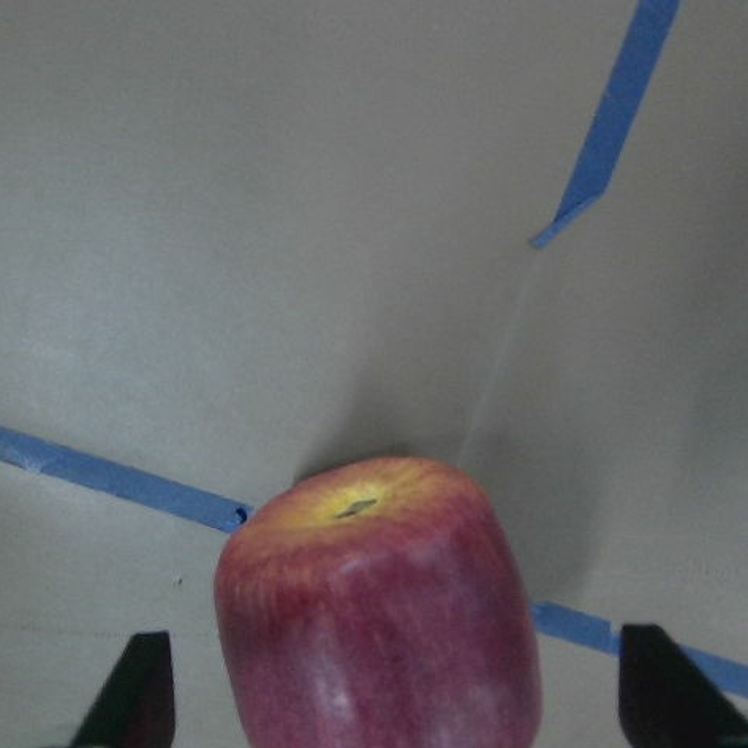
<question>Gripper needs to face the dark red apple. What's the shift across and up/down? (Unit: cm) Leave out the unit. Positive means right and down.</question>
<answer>-0.4, -1.0</answer>
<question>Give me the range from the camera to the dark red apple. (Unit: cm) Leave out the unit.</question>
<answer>14.7</answer>
